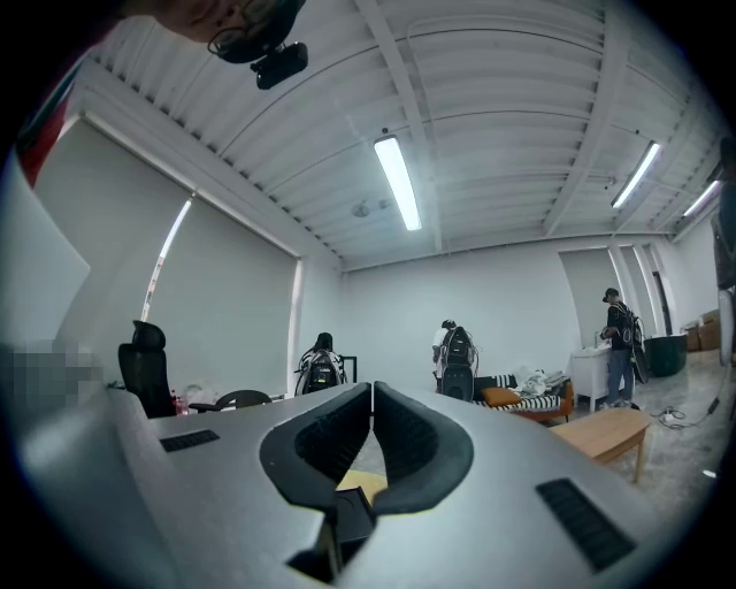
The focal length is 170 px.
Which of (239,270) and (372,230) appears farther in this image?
(372,230)

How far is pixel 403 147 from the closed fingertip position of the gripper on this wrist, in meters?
2.198

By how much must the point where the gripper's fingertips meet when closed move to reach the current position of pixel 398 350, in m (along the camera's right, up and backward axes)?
(0.490, -0.929, -2.873)

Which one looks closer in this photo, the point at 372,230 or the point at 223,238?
the point at 223,238

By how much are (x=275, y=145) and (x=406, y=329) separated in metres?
3.251

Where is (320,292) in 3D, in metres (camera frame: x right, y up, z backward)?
(-0.954, 0.039, -3.183)

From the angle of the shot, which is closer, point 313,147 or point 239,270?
point 313,147

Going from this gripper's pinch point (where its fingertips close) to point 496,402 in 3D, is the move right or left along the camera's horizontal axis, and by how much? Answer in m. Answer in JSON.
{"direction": "right", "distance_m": 1.546}

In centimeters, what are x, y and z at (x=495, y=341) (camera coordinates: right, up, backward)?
(199.9, -74.7, -241.8)

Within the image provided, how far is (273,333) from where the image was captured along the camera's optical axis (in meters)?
2.407

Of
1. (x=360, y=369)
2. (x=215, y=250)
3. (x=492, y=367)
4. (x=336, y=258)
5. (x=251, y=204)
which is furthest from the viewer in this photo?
(x=336, y=258)

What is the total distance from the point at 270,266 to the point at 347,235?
1.423m

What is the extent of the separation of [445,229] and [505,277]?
4.469 ft

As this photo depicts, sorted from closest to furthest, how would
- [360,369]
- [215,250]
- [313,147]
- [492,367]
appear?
[313,147] < [215,250] < [492,367] < [360,369]

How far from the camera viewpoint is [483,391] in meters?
2.071

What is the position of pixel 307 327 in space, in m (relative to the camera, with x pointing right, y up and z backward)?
(-1.074, -0.548, -2.816)

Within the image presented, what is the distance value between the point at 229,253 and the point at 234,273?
264 millimetres

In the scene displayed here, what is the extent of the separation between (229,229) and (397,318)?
9.813ft

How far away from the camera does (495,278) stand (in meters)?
2.673

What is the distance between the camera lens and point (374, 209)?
97.02 inches

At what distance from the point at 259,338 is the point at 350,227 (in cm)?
225.7

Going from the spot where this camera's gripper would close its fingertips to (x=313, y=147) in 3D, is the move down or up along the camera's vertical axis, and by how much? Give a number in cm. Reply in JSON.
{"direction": "up", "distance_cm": 165.6}

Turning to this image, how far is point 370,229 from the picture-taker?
2896mm

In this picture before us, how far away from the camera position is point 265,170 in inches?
66.89

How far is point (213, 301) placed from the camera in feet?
5.489

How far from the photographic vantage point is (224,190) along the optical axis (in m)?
1.558

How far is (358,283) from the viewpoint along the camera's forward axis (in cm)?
371.1
